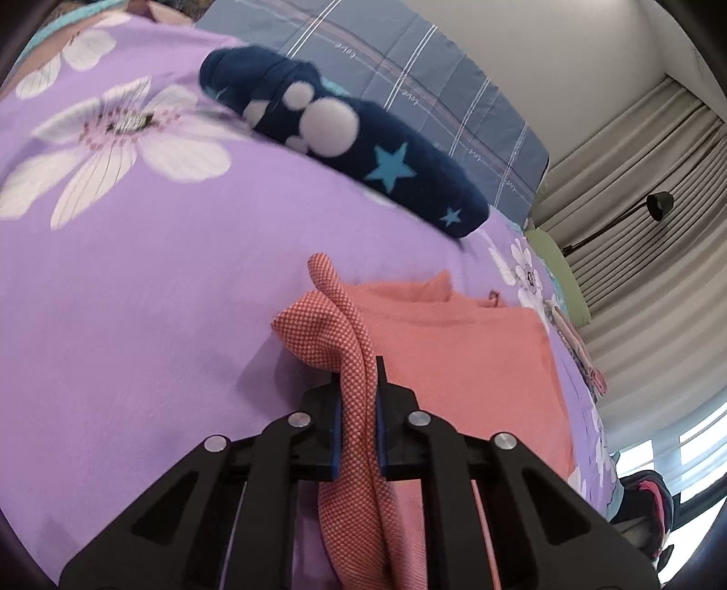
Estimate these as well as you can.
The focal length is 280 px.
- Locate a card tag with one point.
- This image doesn't seem to have a card tag in it.
- Camera distance of the spot at pixel (x=571, y=173)?
- 1.202 meters
- Now determine: the small coral-orange garment at (x=459, y=344) or the spot at pixel (x=256, y=209), which is farther from the camera?
- The small coral-orange garment at (x=459, y=344)
